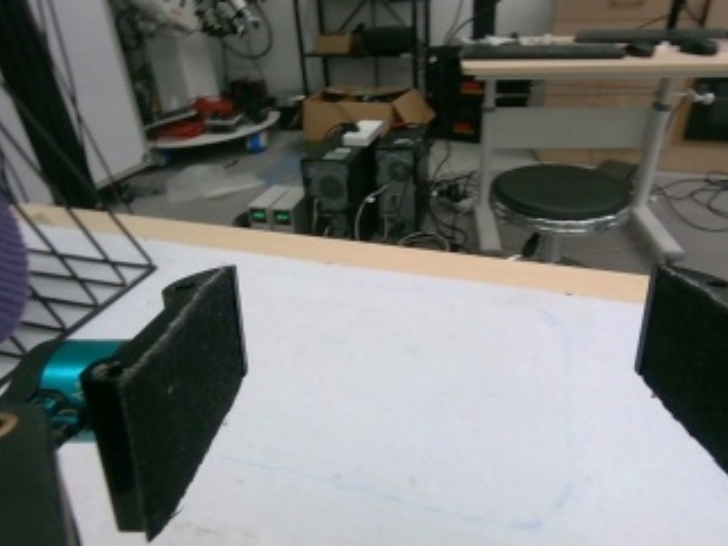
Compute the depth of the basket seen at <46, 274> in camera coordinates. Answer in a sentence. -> The basket seen at <46, 274> has a depth from the camera of 45 cm.
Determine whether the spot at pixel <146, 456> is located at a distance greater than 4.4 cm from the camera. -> Yes
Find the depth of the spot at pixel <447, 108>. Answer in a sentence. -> From the viewpoint of this photo, the spot at pixel <447, 108> is 277 cm away.
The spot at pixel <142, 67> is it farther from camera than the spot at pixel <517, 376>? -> Yes
